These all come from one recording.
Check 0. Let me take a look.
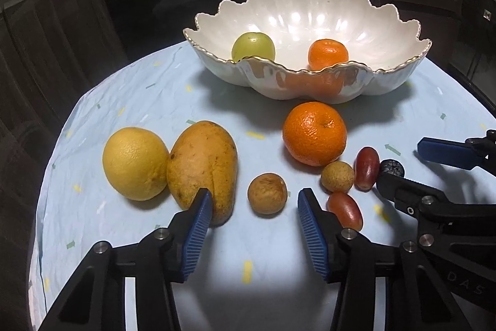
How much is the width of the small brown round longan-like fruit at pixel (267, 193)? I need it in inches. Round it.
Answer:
About 1 inch
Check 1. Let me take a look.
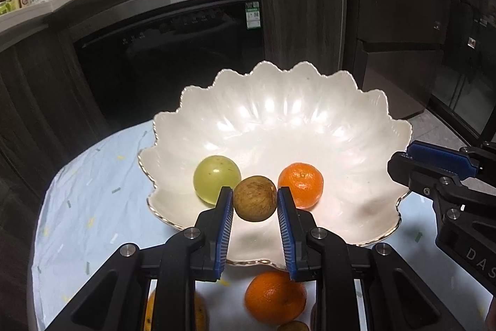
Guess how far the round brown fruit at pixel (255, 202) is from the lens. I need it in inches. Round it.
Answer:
About 4 inches
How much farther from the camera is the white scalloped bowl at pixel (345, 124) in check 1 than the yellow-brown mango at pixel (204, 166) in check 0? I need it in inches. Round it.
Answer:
5 inches
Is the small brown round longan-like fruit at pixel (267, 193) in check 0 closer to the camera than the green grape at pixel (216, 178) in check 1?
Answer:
Yes
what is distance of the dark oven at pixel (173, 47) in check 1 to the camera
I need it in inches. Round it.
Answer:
About 22 inches
